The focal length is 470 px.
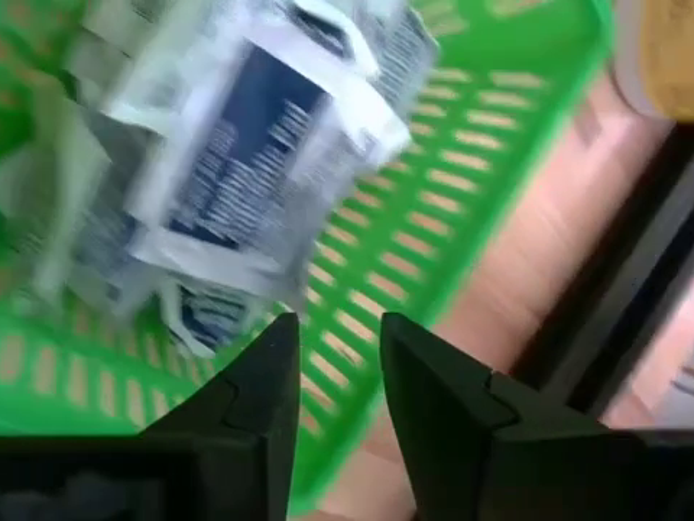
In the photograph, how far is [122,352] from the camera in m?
0.114

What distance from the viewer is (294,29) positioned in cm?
10.3

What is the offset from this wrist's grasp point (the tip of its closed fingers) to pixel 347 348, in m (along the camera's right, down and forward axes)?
(-0.001, 0.006, 0.022)

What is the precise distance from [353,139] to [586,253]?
0.189 meters

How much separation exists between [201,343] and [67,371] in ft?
0.139

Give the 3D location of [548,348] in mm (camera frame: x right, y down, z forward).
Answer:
(102, 45, 248)

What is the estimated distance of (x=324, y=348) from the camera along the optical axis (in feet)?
0.446

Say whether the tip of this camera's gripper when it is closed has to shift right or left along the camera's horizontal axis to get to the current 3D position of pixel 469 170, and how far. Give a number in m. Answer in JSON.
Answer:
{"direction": "right", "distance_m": 0.033}

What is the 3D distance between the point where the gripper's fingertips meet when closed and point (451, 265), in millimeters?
34

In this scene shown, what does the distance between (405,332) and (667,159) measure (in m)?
0.240

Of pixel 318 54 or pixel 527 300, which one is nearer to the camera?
pixel 318 54

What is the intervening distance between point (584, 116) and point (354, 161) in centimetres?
15.4

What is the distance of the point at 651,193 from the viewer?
10.21 inches

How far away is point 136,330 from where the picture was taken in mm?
124

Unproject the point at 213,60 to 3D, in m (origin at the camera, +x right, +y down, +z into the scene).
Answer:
(-0.028, -0.041, 0.095)

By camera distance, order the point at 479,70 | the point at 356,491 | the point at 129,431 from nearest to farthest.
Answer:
the point at 129,431
the point at 479,70
the point at 356,491

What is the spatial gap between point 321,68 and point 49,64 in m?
0.061

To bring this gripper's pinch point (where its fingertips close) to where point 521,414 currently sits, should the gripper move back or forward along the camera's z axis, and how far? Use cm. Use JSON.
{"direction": "back", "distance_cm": 4.6}

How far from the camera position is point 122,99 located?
89 mm

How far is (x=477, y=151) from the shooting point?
0.136m

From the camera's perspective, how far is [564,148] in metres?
0.225

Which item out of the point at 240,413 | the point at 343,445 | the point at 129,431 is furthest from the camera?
the point at 343,445

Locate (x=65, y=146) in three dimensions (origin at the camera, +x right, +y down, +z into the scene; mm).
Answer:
(-59, -24, 94)

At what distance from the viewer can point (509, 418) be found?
63 millimetres

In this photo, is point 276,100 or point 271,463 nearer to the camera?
point 271,463

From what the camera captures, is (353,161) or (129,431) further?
(353,161)

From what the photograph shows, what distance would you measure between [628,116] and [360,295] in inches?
7.53
